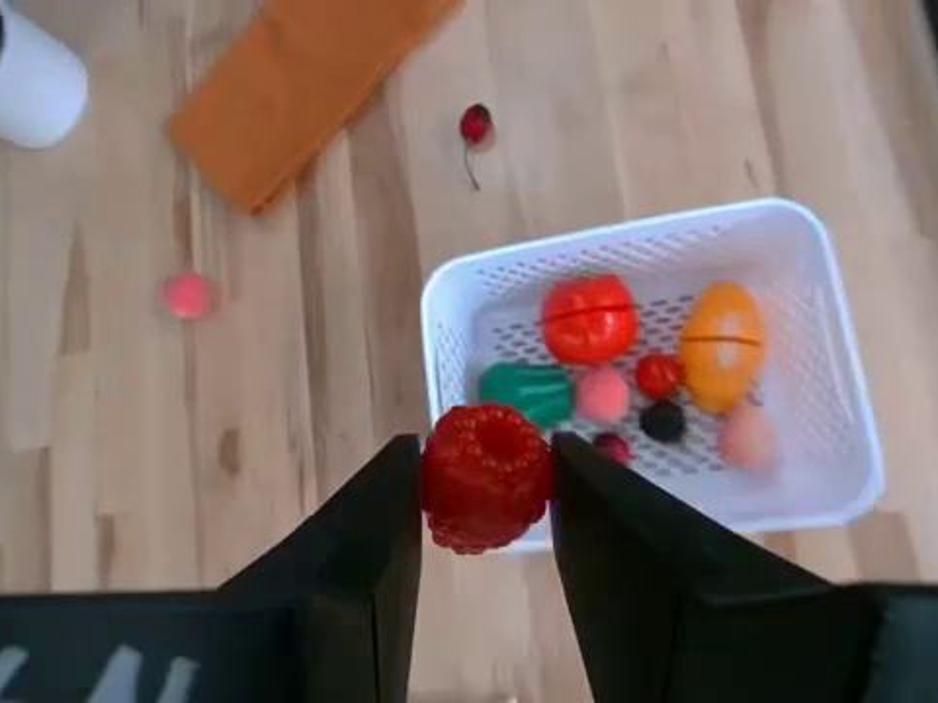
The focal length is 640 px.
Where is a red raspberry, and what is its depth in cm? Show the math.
Location: (487, 477)
Endpoints: (487, 405), (487, 547)
Apparent size = 547 - 405 = 142 px
True size ~ 2.3 cm
Depth = focal length * true size / apparent size = 640 * 2.3 / 142 = 10.4 cm
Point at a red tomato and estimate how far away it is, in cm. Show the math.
Location: (587, 309)
Endpoints: (542, 320), (636, 320)
Apparent size = 636 - 542 = 94 px
True size ~ 5.1 cm
Depth = focal length * true size / apparent size = 640 * 5.1 / 94 = 34.7 cm
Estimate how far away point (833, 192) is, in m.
0.37
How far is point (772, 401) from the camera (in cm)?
35.0
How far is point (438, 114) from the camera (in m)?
0.44
